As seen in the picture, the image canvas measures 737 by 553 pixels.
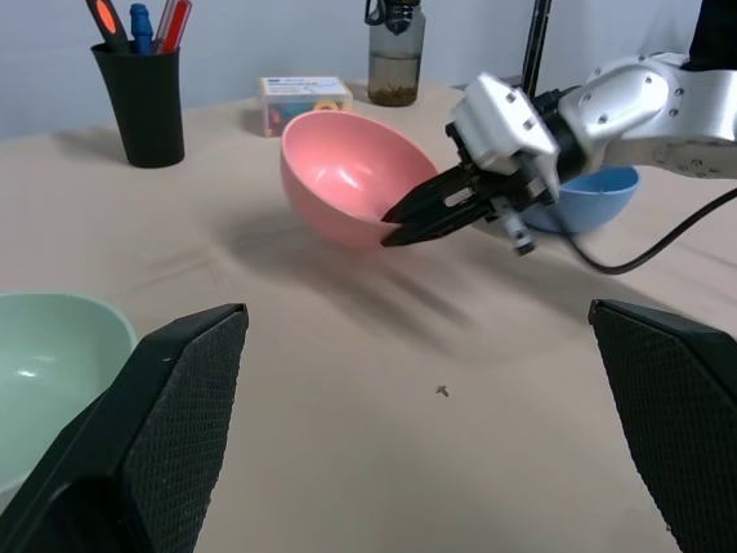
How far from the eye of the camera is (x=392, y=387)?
296 mm

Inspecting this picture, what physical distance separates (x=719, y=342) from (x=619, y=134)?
27.4 centimetres

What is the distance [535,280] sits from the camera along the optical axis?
394mm

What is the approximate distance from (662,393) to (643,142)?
279 mm

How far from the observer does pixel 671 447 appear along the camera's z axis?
2.97 inches

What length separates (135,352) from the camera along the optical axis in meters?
0.073

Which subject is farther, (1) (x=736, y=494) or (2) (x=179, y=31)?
(2) (x=179, y=31)

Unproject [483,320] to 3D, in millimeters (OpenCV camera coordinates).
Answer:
(80, 30, 351)

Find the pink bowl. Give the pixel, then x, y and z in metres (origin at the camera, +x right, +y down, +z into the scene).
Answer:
(348, 184), at (-0.016, -0.076, 0.423)

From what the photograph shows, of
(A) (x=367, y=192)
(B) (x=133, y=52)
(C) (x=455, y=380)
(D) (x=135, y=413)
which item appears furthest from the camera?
(B) (x=133, y=52)

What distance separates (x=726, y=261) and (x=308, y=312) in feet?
1.167

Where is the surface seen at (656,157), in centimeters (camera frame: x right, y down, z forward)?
(18.1, -7.5, 31.5)

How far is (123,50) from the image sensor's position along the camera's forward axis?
0.530 meters

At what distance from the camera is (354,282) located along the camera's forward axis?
1.261ft

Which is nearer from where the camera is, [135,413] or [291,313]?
[135,413]

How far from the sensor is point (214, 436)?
0.083 meters

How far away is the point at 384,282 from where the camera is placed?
1.264 feet

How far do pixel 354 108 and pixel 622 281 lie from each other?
0.530m
